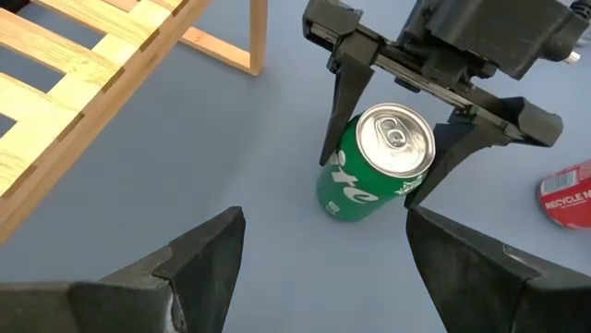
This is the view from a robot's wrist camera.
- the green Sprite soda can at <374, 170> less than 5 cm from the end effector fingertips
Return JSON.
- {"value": false}
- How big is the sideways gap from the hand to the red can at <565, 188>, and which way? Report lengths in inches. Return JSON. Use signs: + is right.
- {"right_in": 10.8}
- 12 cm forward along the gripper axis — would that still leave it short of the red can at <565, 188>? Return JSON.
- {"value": true}
